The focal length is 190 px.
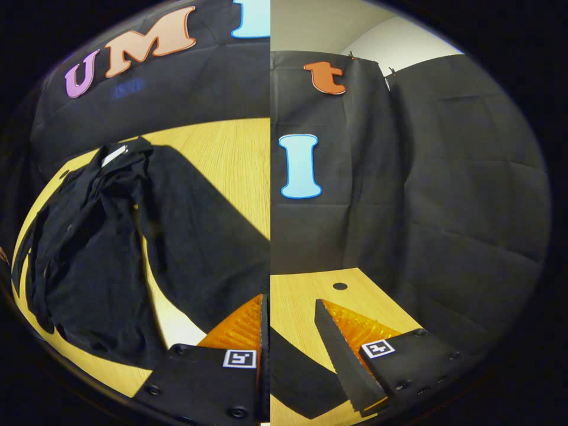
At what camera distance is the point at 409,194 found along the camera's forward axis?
2.513 ft

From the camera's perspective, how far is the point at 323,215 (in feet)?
2.501

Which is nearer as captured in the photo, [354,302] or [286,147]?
[354,302]

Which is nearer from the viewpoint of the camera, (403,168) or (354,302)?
(354,302)

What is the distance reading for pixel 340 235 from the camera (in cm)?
77.2

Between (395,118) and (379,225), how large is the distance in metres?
0.601

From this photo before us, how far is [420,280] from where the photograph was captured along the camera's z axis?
0.717 metres

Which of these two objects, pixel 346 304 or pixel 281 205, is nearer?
pixel 346 304

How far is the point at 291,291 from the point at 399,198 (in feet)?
2.138

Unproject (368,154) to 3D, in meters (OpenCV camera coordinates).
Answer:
(0.362, -0.291, 0.749)

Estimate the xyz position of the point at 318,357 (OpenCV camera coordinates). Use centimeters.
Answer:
(8.2, 33.6, 29.5)

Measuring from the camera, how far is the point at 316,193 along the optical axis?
0.759 m

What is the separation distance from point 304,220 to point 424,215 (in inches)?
21.76

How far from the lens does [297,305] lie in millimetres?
508

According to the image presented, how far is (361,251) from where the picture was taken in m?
0.788

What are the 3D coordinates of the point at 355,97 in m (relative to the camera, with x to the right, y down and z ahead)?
(0.347, -0.621, 0.726)

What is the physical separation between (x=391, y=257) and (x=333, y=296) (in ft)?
1.463

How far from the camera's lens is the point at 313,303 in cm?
51.5

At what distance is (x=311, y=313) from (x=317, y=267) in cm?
31.9

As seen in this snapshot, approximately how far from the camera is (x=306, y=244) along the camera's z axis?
30.10 inches

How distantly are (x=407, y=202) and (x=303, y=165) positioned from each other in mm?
514
